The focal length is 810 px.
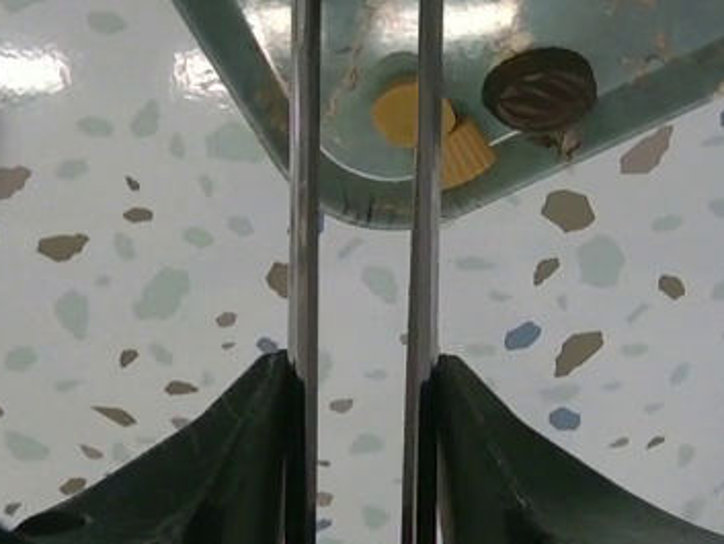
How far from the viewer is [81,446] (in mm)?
345

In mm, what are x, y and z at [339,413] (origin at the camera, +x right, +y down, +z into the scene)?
(-9, 60, 343)

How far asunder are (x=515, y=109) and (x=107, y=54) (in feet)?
0.433

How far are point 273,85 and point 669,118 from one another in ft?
0.422

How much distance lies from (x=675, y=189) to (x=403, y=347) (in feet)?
0.395

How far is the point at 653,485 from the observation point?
0.377 m

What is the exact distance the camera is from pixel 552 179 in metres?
0.291

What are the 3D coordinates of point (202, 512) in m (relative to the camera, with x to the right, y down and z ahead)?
(-0.016, 0.023, 0.078)

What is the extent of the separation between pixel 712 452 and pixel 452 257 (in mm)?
167

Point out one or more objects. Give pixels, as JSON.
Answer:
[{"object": "tweezers", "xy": [306, 181]}]

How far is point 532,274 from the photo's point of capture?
1.023 ft

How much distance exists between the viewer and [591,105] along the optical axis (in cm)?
25.8

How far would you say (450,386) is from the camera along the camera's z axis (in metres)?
0.127

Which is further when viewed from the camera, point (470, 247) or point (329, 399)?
point (329, 399)

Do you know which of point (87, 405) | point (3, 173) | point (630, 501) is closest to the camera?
point (630, 501)

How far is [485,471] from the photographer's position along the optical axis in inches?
3.65

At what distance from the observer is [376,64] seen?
0.261 meters

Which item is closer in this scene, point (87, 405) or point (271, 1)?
point (271, 1)
